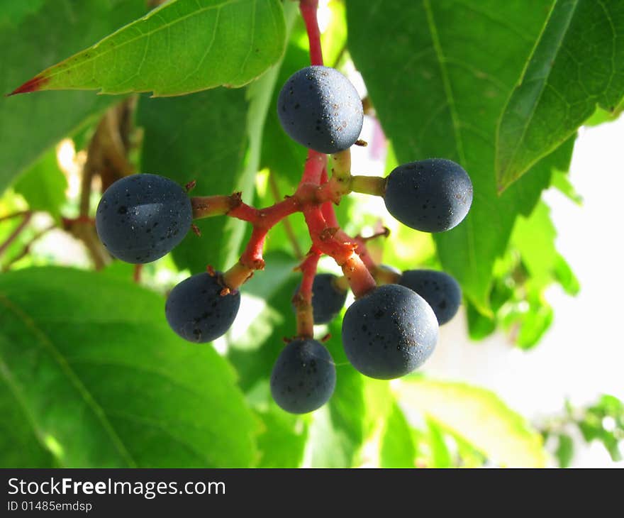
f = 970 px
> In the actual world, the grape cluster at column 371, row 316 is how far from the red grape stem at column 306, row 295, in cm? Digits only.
1.1
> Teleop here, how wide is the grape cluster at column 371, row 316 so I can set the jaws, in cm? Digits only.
2.8
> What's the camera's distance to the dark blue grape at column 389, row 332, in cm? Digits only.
7.3
